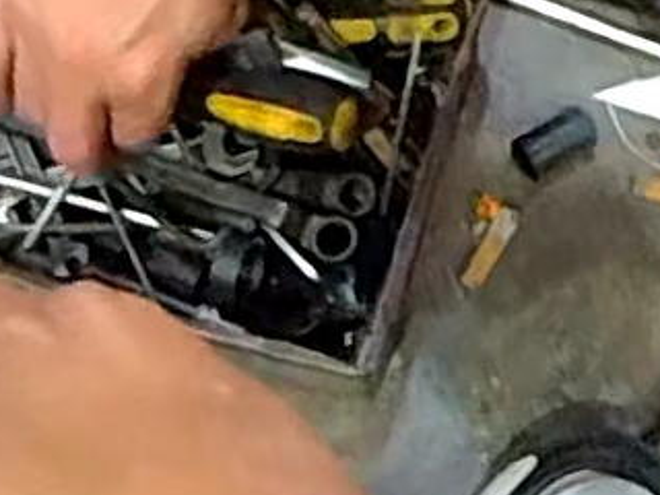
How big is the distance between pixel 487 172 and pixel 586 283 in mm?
78

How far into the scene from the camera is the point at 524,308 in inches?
26.03

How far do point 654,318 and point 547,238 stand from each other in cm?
6.9

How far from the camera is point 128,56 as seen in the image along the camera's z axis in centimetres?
49.1

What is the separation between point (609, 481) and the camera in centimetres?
58.0

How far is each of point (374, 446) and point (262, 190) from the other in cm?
14.3

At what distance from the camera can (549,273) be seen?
665 mm

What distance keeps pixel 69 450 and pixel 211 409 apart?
16mm

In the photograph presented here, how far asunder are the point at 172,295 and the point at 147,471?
0.504 m

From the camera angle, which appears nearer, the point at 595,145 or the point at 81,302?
the point at 81,302

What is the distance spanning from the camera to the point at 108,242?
0.640 metres

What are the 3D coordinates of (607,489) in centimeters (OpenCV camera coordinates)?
(12.4, 10.9, 57.3)

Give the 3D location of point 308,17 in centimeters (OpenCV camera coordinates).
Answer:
(-1.0, -10.7, 59.8)

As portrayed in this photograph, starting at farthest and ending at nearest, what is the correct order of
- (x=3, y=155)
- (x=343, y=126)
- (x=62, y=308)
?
1. (x=3, y=155)
2. (x=343, y=126)
3. (x=62, y=308)

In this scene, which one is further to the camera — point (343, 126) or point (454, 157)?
point (454, 157)

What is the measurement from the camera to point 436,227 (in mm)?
668

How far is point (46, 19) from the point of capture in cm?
49.4

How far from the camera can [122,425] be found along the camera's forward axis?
0.443 feet

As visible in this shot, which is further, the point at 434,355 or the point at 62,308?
the point at 434,355

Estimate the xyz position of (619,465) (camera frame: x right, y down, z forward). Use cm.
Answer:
(13.5, 10.1, 59.5)

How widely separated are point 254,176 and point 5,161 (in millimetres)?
129

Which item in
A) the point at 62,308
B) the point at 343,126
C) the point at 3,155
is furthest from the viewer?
the point at 3,155

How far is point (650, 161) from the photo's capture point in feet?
2.211
